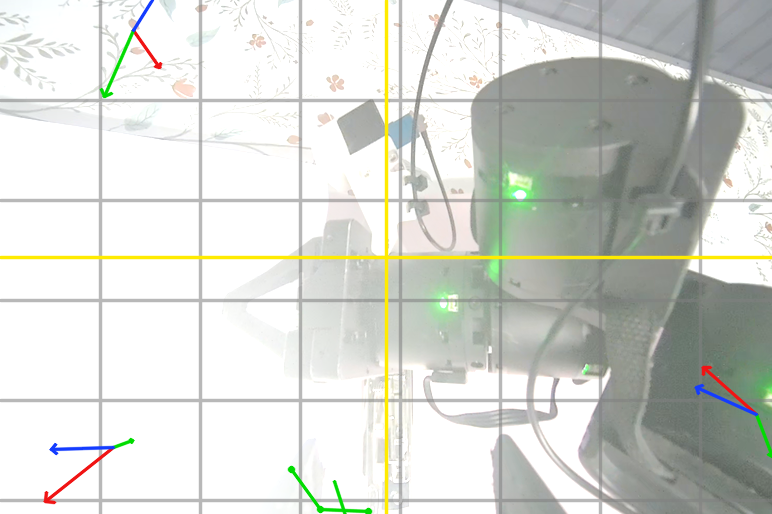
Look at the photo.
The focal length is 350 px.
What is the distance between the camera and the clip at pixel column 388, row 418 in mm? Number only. 227
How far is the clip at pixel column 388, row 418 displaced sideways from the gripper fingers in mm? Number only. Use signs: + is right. -10
